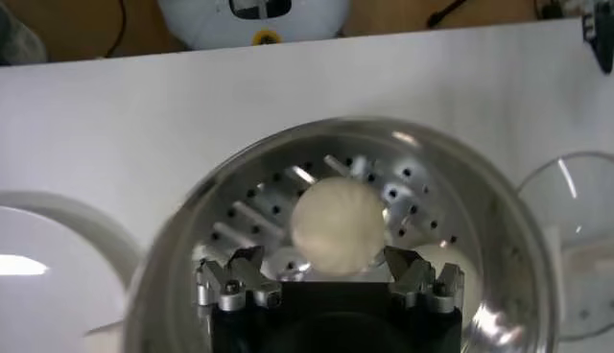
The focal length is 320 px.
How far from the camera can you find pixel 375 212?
25.0 centimetres

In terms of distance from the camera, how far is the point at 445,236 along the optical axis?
0.290m

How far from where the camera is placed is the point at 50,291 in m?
0.371

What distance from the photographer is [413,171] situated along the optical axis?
0.914 ft

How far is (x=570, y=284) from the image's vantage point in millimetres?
476

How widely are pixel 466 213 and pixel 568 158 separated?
0.322 metres

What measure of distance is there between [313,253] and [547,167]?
0.432m

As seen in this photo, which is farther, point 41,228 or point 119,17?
point 119,17

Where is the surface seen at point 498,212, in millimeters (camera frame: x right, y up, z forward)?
(148, -27, 245)

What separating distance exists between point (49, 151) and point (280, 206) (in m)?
0.305

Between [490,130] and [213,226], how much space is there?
41.1 cm

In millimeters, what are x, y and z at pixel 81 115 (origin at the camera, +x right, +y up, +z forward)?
(-271, 74, 368)

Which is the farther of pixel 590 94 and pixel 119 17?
pixel 119 17

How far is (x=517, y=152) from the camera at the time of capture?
464 mm

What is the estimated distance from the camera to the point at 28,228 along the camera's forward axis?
353 millimetres

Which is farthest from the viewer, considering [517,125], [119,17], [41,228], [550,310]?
[119,17]

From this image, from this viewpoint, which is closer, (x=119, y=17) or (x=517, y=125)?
(x=517, y=125)

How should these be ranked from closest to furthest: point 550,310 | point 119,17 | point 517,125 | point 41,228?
point 550,310
point 41,228
point 517,125
point 119,17

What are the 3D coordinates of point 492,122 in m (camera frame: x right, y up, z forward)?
(0.266, 0.081, 0.456)

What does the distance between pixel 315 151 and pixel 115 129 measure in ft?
0.872

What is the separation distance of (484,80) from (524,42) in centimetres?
8.7

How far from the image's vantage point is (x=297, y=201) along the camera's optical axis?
263mm

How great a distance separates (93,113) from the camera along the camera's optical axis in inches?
14.56
